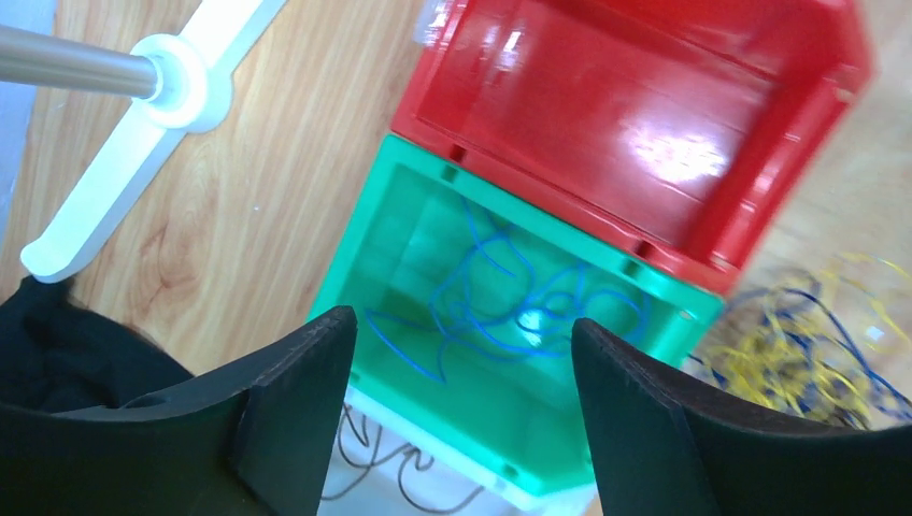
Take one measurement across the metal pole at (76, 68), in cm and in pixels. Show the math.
Physical size ≈ 2.2 cm
Endpoints: (74, 88), (80, 43)
Apparent size = √((80 - 74)² + (88 - 43)²) = 45 px
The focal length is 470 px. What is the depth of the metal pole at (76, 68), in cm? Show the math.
Depth = focal length × physical size / apparent size = 470 × 2.2 / 45 = 23.0 cm
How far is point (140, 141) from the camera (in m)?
0.309
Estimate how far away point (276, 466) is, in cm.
9.0
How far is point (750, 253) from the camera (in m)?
0.222
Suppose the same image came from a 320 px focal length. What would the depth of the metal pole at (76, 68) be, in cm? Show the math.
Depth = focal length × physical size / apparent size = 320 × 2.2 / 45 = 15.6 cm
